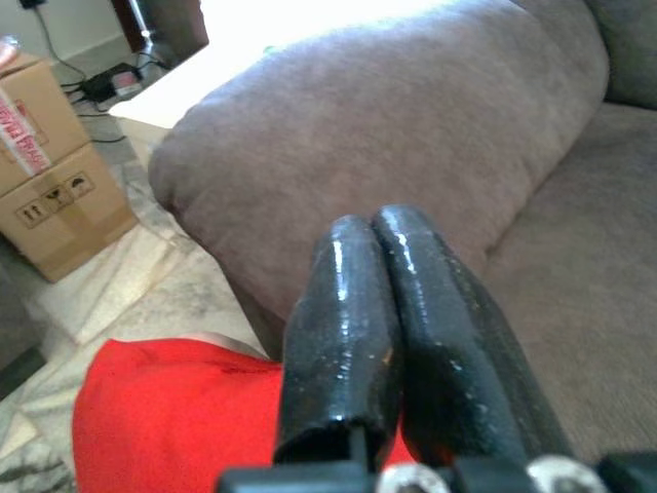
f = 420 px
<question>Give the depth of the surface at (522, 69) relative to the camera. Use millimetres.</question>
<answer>401 mm.</answer>
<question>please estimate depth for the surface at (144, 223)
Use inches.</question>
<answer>40.6 in.</answer>
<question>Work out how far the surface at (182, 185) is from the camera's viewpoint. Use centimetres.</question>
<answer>30.6 cm.</answer>
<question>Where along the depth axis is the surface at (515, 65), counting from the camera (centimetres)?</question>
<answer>39.9 cm.</answer>
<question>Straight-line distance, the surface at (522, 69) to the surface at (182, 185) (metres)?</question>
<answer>0.334 m.</answer>
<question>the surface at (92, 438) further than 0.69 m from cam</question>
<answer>No.</answer>
